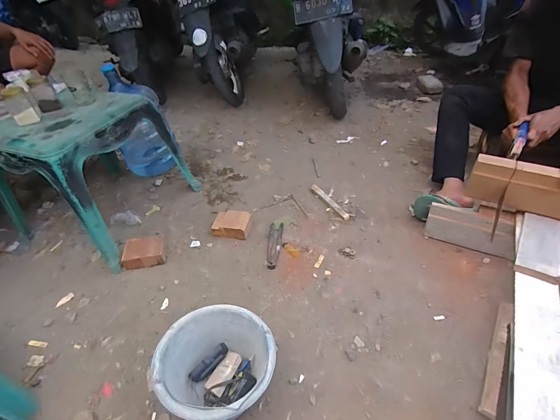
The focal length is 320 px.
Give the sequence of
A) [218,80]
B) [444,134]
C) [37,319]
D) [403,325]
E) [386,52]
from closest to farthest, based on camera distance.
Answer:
[403,325]
[37,319]
[444,134]
[218,80]
[386,52]

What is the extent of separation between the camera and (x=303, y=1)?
53.56 inches

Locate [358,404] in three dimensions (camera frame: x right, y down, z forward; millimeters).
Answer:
(181, 451, 738)

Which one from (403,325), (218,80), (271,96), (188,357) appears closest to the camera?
(188,357)

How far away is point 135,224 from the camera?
123.0 cm

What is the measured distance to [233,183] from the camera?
1.400 m

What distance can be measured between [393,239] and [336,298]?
1.000ft

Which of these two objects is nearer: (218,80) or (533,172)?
(533,172)

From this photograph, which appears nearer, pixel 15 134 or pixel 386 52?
pixel 15 134

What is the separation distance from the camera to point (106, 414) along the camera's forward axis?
75.4cm

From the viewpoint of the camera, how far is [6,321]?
964mm

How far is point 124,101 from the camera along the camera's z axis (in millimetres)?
1058

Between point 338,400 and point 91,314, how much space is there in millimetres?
751

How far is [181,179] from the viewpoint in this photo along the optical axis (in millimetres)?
1440

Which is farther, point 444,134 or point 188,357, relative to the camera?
point 444,134

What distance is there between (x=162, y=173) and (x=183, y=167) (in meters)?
0.210

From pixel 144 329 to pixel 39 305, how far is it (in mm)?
377

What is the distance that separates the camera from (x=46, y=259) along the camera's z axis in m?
1.142

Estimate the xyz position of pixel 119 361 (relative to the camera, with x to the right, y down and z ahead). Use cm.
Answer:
(-42.7, 40.3, 84.6)

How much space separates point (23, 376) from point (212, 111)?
1.618 metres

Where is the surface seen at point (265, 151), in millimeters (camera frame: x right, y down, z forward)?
(-73, -285, 1553)

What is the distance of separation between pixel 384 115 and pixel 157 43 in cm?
132.0

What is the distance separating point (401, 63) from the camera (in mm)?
2100
